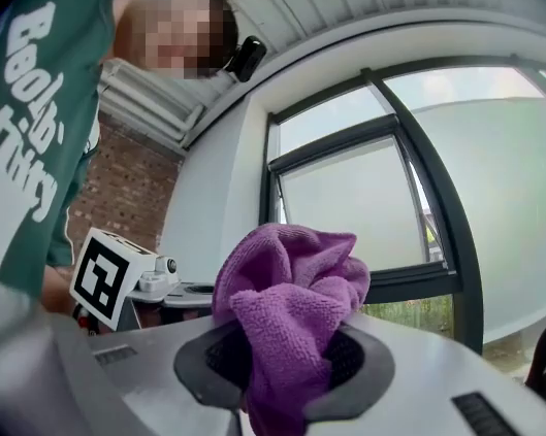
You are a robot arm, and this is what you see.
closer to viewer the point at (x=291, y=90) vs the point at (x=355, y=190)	the point at (x=355, y=190)
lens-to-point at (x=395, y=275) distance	45 centimetres
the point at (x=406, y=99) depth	66 centimetres
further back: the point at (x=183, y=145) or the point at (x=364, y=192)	the point at (x=183, y=145)
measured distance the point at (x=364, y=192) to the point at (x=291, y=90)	107 centimetres
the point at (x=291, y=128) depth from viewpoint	123 centimetres
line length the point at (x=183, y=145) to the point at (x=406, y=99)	205 centimetres
